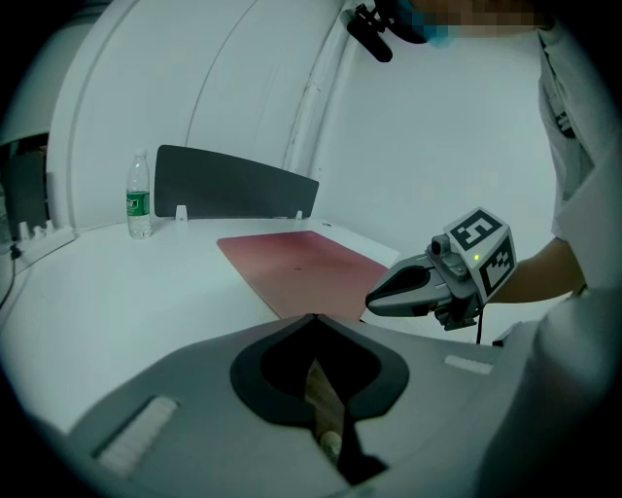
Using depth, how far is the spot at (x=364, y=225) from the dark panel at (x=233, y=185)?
roughly 79.4cm

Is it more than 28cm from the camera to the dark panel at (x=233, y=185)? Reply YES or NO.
YES.

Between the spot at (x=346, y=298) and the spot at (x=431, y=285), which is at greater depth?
The spot at (x=346, y=298), I'd say.

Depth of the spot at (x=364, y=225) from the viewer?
Somewhere near 94.3cm.

